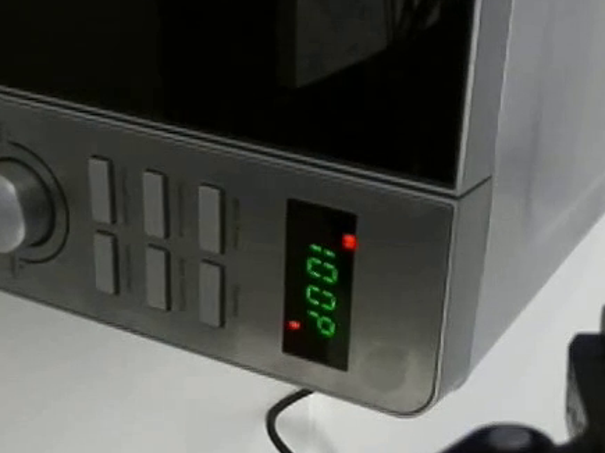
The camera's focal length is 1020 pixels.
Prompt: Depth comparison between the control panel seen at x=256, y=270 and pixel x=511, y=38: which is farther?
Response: The control panel seen at x=256, y=270.

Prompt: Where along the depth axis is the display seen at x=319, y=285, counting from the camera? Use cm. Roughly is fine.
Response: Around 32 cm.

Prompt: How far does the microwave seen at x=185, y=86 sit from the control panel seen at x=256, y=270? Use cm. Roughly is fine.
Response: Around 6 cm.

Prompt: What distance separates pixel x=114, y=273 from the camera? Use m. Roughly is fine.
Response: Around 0.37 m.

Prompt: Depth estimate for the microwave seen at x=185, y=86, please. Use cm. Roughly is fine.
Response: Around 32 cm.

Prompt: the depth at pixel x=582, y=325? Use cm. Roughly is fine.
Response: Around 72 cm.

